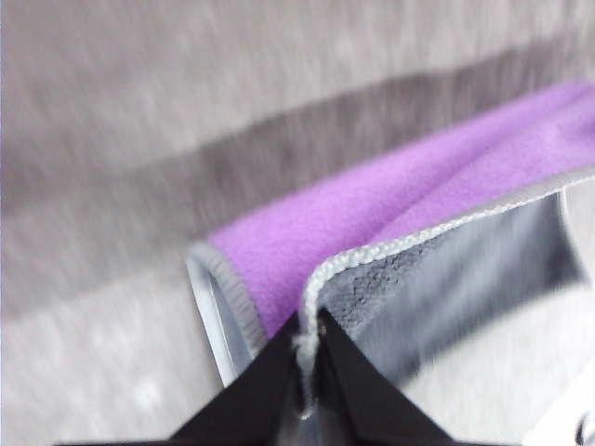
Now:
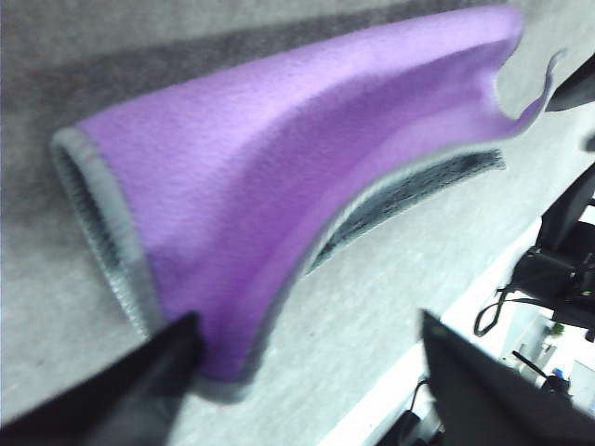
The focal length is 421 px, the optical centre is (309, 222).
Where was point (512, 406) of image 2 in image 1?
on the gripper
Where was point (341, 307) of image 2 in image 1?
hidden
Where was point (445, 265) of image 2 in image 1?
[538, 377]
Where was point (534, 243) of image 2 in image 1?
out of view
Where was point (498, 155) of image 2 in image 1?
[583, 272]
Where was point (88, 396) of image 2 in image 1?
on the gripper
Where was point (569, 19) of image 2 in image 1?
out of view
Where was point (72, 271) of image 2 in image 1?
hidden
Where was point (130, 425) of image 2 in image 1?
on the gripper
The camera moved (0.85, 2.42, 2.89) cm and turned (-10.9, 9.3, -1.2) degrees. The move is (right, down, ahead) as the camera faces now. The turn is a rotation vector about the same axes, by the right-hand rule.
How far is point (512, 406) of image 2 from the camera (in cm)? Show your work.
Match in image 1: it moves with the camera, so can't triangulate
Depth by eye ~ 7.7 cm
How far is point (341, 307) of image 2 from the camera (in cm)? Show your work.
Match in image 1: hidden, so can't triangulate
Depth by eye ~ 28.0 cm
